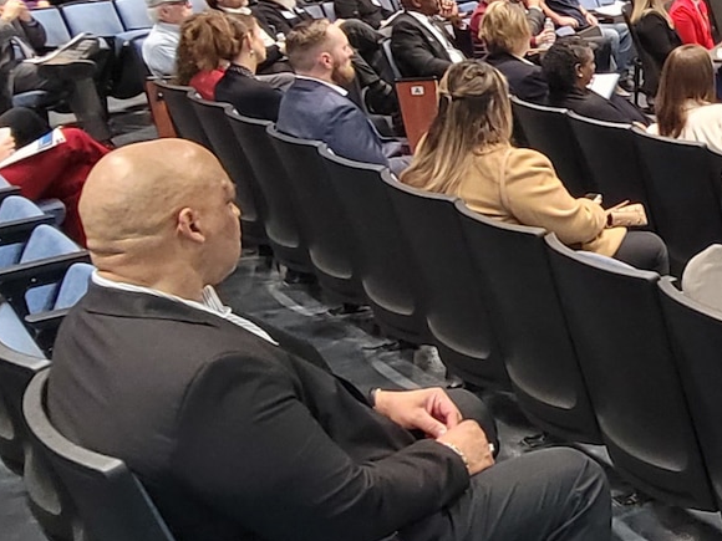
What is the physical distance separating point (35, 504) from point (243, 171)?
327 cm

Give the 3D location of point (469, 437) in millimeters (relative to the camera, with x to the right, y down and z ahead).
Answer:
(183, 277, 2479)

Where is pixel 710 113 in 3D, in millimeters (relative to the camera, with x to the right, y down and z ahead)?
(1228, -555, 5123)

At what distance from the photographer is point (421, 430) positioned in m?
2.59

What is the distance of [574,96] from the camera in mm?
5843

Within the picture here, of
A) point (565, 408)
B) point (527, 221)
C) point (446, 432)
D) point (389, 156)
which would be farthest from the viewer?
point (389, 156)

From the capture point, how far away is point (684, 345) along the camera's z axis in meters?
2.83

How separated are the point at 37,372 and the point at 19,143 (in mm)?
4234

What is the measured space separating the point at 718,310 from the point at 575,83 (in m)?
3.07

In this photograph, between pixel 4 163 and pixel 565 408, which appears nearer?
pixel 565 408

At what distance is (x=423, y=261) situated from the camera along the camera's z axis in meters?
4.04

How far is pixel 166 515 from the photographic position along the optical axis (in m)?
2.10

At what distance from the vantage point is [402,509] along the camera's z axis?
2.16 meters

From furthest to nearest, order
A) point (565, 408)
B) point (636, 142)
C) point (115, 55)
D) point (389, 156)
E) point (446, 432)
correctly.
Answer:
point (115, 55) → point (389, 156) → point (636, 142) → point (565, 408) → point (446, 432)

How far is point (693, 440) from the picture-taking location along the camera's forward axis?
3.00 meters

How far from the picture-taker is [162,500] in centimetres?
208

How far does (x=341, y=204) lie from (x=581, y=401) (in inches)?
55.4

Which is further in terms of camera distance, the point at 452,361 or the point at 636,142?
the point at 636,142

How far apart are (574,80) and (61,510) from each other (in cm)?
372

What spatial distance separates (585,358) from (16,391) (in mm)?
1347

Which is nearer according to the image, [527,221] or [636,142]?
[527,221]

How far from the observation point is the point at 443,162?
4225 millimetres

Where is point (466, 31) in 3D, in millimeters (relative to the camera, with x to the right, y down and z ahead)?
(705, -1598, 9926)
